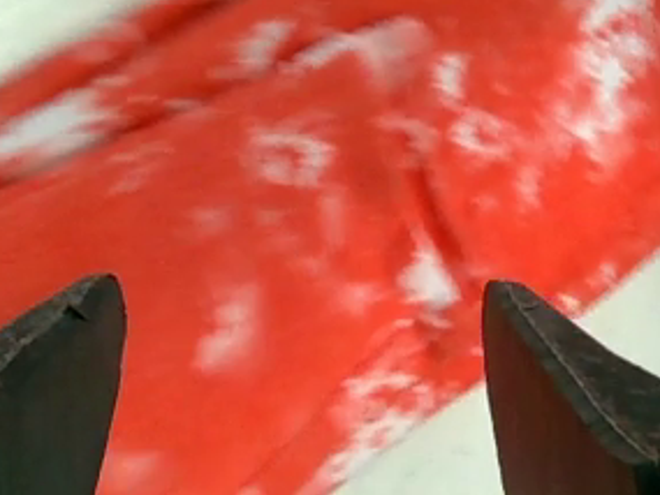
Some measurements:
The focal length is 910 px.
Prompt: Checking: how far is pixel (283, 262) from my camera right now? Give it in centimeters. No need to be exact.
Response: around 35 centimetres

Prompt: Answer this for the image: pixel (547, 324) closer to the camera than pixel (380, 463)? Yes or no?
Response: yes

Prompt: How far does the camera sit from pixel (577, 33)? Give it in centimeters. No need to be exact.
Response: around 46 centimetres

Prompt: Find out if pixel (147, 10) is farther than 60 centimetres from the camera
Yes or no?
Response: no

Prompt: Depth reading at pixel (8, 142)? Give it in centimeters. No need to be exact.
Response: around 28 centimetres

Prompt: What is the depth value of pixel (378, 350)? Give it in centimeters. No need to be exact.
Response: around 37 centimetres

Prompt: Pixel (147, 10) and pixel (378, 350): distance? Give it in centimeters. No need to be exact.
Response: around 16 centimetres

